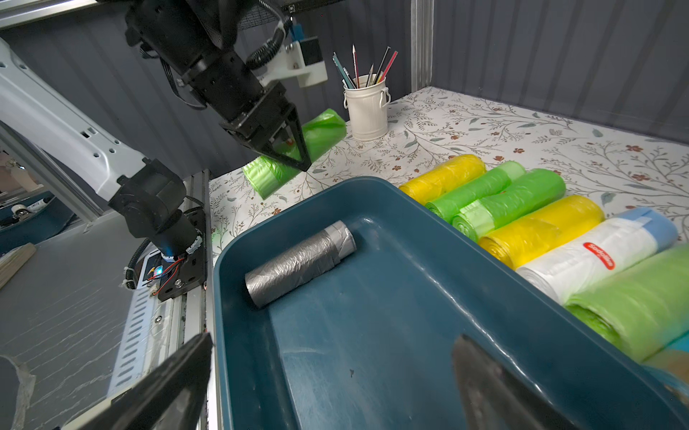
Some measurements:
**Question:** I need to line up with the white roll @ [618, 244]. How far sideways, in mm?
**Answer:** Right: 273 mm

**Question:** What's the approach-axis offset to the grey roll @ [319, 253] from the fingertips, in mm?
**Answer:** ~195 mm

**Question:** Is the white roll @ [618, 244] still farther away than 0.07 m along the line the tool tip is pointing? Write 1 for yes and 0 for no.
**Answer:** 1

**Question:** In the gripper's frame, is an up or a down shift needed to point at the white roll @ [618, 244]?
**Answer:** Down

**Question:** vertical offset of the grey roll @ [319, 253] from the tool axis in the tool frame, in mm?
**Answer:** Down: 97 mm

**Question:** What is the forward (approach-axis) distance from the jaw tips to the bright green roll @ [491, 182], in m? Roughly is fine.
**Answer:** ~0.26 m

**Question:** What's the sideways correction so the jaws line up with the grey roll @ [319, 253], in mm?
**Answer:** Left: 21 mm

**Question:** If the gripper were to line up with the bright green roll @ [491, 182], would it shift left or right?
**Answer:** Right

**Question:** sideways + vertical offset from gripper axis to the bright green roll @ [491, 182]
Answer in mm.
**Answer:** Right: 217 mm; down: 29 mm

